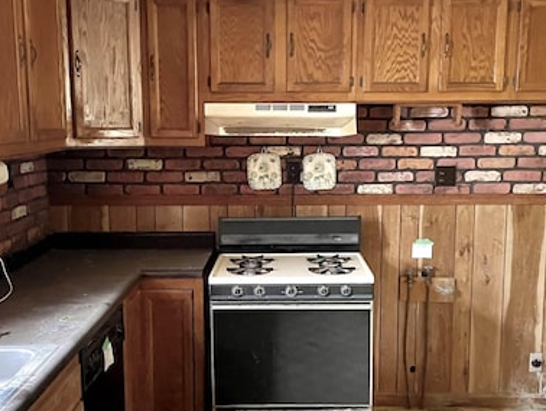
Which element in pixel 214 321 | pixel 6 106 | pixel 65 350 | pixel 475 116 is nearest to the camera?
pixel 65 350

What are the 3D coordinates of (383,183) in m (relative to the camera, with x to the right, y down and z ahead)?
(0.60, -0.12, 3.87)

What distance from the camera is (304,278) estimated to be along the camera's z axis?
3.22 metres

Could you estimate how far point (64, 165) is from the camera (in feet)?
12.8

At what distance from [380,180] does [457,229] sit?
1.63 ft

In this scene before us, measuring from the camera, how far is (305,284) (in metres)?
3.18

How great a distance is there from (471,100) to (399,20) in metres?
0.52

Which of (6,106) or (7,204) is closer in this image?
(6,106)

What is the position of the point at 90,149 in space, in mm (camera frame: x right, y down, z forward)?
(-974, -294, 3855)

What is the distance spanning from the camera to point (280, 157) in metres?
3.85

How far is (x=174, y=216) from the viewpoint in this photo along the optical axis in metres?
3.90

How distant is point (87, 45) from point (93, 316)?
4.47 ft

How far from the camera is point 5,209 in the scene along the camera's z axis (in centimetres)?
330

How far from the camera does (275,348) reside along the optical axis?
3.22m

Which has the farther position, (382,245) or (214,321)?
(382,245)

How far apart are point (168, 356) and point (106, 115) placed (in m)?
1.17

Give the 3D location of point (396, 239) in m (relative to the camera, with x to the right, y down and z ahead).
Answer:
(0.67, 0.19, 3.88)

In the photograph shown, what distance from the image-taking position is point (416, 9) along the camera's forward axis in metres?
3.43

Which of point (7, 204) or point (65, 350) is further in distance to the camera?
point (7, 204)

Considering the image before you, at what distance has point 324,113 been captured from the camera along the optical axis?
3442mm

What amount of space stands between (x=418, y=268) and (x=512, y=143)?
831 millimetres

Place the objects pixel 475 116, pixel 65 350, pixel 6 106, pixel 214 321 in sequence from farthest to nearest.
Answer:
pixel 475 116 > pixel 214 321 > pixel 6 106 > pixel 65 350

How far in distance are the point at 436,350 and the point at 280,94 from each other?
5.45 feet
